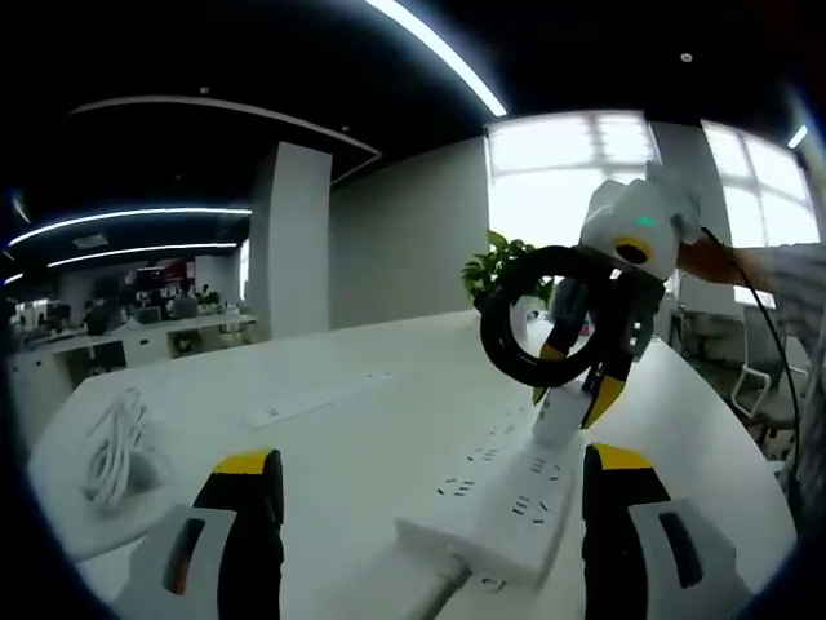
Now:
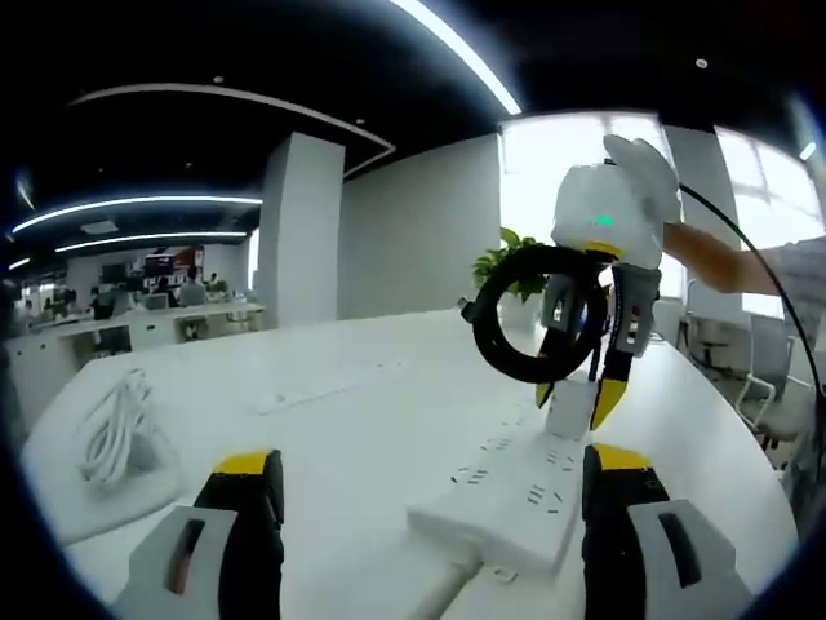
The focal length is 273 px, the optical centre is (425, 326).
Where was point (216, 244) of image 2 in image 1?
[206, 256]
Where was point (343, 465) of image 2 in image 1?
[335, 479]
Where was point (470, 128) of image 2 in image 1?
[457, 132]
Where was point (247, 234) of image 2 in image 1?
[237, 245]
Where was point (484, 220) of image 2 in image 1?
[472, 224]
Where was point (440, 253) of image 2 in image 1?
[430, 259]
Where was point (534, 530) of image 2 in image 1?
[520, 539]
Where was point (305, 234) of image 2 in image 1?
[294, 244]
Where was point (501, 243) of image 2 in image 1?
[490, 247]
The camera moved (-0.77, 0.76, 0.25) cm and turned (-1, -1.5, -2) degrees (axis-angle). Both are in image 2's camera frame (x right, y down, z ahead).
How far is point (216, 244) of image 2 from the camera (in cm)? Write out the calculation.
Same point in image 1: (206, 256)
Lens distortion: too large to triangulate
Estimated depth ≈ 401.8 cm
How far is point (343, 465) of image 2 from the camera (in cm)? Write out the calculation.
Same point in image 1: (335, 479)
Lens distortion: too large to triangulate
Estimated depth ≈ 19.6 cm
